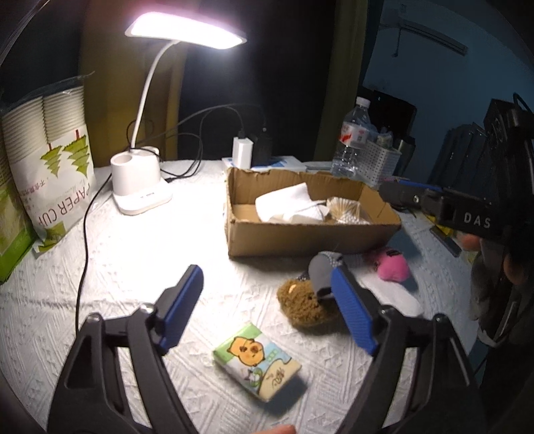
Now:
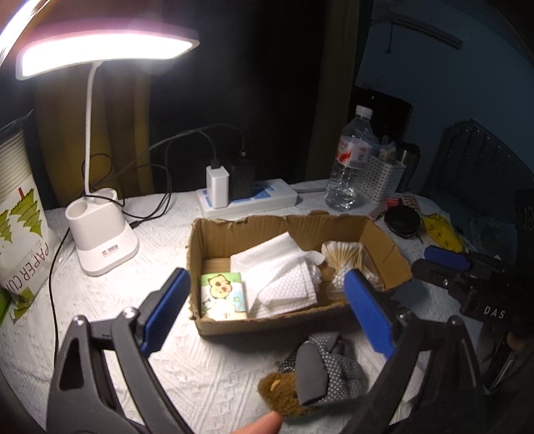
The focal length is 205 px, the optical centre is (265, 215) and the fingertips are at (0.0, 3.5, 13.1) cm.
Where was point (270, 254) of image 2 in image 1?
[287, 196]
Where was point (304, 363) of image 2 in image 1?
[317, 265]
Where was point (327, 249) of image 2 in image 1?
[331, 203]
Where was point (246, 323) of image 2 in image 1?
[272, 228]
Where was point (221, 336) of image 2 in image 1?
[246, 257]
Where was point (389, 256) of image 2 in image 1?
[382, 211]
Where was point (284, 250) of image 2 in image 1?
[298, 195]
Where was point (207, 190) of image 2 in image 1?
[232, 157]
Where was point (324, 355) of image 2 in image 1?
[332, 261]
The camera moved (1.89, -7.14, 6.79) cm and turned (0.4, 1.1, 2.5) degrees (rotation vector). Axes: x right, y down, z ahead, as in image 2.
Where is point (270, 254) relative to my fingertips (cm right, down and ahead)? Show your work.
In image 1: (287, 196)
Lens distortion: small
Without the rotation = (287, 196) rotated by (-0.4, -1.1, -2.5) degrees = (282, 197)
Disparity in y = 197 − 254 = -57 px
Pixels from centre = 197 − 215 = -18 px
Depth = (focal length × move down − pixels from centre × move ahead) ÷ disparity = (205 × (-7.14) − (-18) × 6.79) ÷ (-57) = (-1463.7 − (-122.22)) ÷ (-57) = -1341.48 ÷ (-57) = 23.5 cm
Right of the camera = (x − centre x) × depth ÷ focal length = (270 − 265) × 23.5 ÷ 205 = 0.6 cm
Down from the camera = (y − centre y) × depth ÷ focal length = (254 − 215) × 23.5 ÷ 205 = 4.5 cm
From the fingertips = (right, down, depth) − fingertips = (0.6, 4.5, 23.5) − (0.0, 3.5, 13.1) = (0.6, 1.0, 10.4) cm
Would the fingertips close on that exact spot? no
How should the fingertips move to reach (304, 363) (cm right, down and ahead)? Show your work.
In image 1: (317, 265)
Lens distortion: too large to triangulate
Depth ≈ 13.4 cm
Right of the camera ≈ 3.3 cm
Down from the camera ≈ 12.1 cm
From the fingertips = (right, down, depth) − fingertips = (3.3, 12.1, 13.4) − (0.0, 3.5, 13.1) = (3.3, 8.6, 0.3) cm
Would the fingertips close on that exact spot? no
